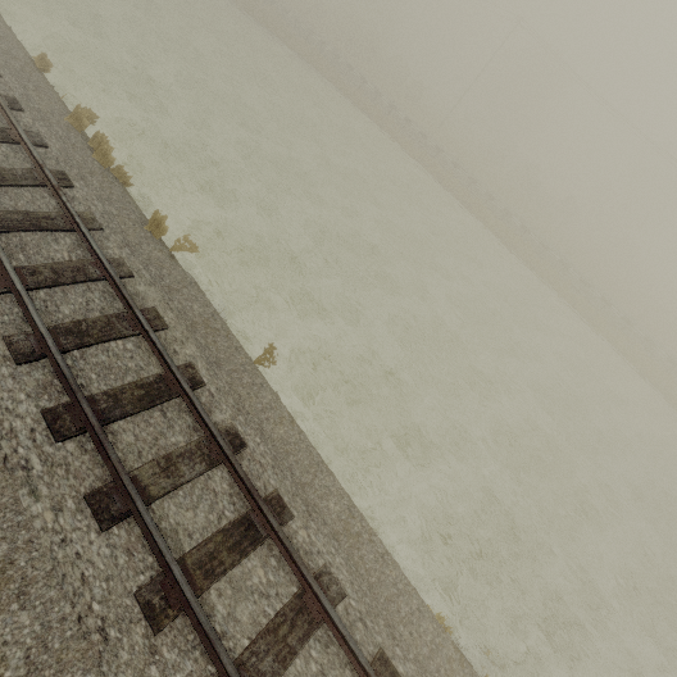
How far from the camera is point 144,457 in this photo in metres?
6.28

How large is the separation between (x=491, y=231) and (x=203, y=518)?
29.7 m

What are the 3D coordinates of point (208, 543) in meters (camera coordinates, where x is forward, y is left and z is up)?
(5.99, 1.88, -2.93)

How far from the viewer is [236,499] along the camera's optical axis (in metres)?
6.67

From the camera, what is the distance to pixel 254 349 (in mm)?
10737

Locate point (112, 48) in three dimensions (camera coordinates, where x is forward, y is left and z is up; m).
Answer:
(17.27, 9.93, 12.74)

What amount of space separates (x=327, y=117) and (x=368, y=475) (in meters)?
25.9

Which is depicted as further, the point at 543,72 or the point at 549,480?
the point at 543,72

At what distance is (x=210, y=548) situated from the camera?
19.6ft

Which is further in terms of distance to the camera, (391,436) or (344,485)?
(391,436)

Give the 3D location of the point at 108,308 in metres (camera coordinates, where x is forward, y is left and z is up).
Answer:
(7.55, 4.30, 0.57)

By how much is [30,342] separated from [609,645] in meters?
14.5

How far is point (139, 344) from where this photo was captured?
7440 mm

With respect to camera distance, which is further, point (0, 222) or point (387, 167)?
point (387, 167)

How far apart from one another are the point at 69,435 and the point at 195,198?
9.92m

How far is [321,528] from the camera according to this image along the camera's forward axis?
723 cm

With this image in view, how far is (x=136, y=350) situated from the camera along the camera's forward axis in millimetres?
7328

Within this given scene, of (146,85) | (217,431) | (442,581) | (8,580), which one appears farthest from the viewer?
(146,85)

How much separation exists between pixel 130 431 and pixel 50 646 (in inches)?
104

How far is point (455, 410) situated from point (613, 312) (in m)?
26.3

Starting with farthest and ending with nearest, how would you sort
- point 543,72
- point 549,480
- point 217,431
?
point 543,72
point 549,480
point 217,431
